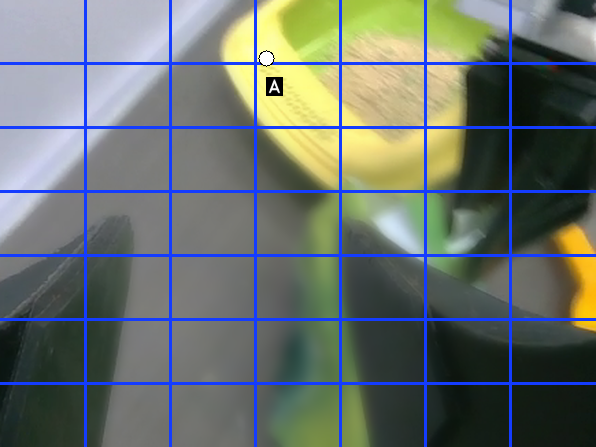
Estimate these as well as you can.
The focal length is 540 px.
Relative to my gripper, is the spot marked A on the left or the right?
right
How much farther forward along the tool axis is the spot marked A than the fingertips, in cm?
approximately 35.3 centimetres
